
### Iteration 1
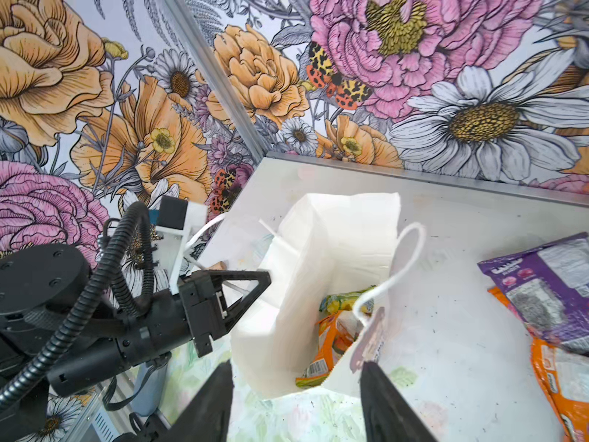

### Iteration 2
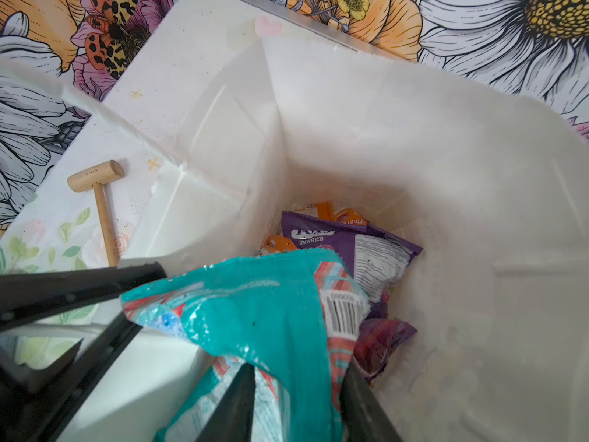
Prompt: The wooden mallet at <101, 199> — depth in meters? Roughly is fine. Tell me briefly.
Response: Roughly 0.39 m from the viewpoint.

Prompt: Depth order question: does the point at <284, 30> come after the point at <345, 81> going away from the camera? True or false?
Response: true

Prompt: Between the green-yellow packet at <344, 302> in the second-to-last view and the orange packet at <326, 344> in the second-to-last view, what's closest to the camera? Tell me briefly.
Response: The orange packet.

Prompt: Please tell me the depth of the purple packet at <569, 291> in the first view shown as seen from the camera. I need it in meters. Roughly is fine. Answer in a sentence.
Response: The purple packet at <569, 291> in the first view shown sits about 0.33 m away.

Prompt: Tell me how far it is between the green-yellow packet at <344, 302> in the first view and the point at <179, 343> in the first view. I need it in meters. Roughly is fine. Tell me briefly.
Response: 0.29 m or so.

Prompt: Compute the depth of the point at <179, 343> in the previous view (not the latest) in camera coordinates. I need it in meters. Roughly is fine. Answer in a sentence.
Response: It's 0.24 m away.

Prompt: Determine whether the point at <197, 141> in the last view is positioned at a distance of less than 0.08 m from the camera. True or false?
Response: false

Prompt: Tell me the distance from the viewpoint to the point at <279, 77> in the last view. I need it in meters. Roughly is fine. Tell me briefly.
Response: 0.12 m from the camera.

